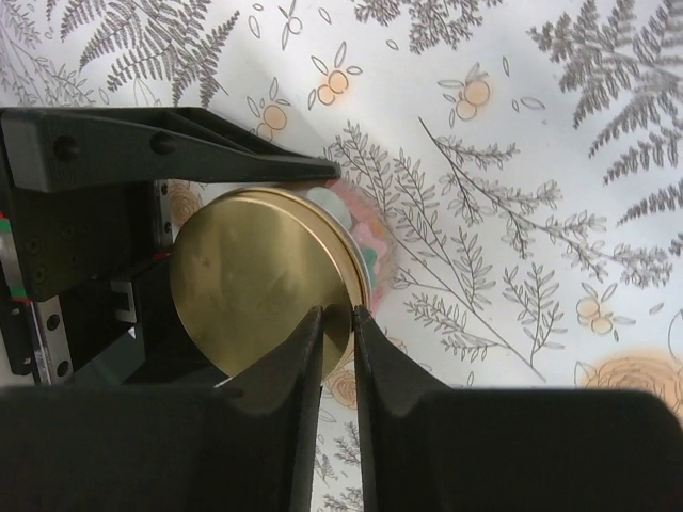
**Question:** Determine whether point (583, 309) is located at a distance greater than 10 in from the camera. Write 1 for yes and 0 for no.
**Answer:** 0

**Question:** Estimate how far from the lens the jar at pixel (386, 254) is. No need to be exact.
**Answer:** 8 in

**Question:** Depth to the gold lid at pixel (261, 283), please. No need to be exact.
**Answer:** 6 in

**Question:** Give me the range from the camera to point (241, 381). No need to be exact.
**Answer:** 3 in

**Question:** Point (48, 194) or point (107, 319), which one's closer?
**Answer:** point (48, 194)

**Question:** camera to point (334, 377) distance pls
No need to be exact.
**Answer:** 10 in

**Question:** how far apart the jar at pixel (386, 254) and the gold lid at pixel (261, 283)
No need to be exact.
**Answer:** 3 in

